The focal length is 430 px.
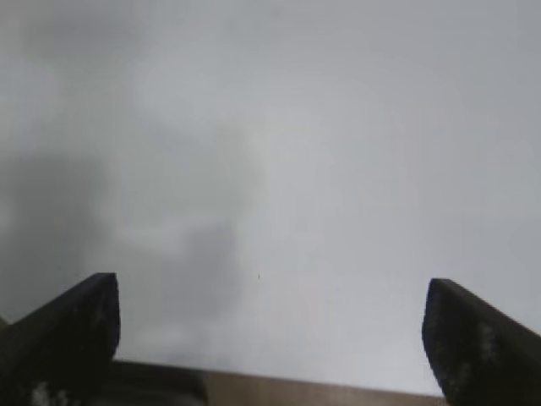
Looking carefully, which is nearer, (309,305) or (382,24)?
(309,305)

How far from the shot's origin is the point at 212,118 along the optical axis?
1.349ft

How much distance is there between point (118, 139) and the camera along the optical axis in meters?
0.40

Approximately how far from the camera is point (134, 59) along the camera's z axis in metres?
0.44

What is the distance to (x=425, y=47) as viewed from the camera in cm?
45.6

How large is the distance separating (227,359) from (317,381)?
64 mm

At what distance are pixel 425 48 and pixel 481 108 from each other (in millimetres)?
89

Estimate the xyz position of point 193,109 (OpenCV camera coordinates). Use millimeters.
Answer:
(-77, -81, 416)

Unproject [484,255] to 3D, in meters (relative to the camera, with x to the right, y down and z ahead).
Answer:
(0.169, 0.050, 0.349)

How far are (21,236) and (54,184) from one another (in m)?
0.05

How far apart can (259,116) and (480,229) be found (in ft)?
0.71

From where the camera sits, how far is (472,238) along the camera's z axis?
14.02 inches

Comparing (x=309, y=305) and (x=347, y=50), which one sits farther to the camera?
(x=347, y=50)

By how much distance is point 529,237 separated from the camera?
35.7cm

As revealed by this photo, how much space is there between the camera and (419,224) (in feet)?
1.19

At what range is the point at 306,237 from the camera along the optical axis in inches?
13.99

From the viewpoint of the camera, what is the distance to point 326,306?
32.9cm

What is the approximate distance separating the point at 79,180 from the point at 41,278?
8.8 cm

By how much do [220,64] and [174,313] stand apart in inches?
9.89

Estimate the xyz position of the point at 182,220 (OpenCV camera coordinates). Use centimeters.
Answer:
(-7.6, 2.2, 36.1)
